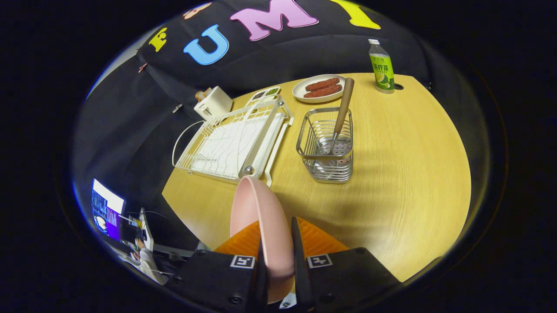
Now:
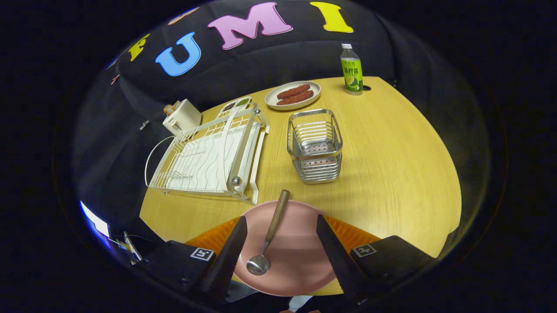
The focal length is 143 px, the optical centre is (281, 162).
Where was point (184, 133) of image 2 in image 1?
[214, 118]
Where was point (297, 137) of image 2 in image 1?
[315, 133]
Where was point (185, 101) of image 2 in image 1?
[216, 88]
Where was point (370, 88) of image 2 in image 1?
[402, 88]
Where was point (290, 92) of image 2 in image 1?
[319, 85]
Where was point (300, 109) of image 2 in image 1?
[326, 103]
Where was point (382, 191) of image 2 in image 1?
[392, 199]
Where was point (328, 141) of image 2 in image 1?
[347, 140]
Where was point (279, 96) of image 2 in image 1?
[307, 88]
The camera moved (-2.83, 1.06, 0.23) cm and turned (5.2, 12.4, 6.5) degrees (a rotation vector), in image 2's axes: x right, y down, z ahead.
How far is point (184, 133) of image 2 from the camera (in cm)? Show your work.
Match in image 1: (214, 118)
Lens distortion: too large to triangulate
Depth: about 51.0 cm
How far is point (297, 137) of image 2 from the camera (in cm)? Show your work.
Match in image 1: (315, 133)
Lens distortion: small
Corrected for the turn = (315, 133) rotated by (-5.2, -12.4, -6.5) degrees = (281, 145)
Parallax in x = 281 - 297 = -16 px
Pixels from centre = 281 - 281 = 0 px
Depth = (focal length * move right - pixels from centre * move ahead) / parallax = (143 * (-2.83) - 0 * 0.23) / (-16) = (-404.69 - 0) / (-16) = -404.69 / (-16) = 25.3 cm
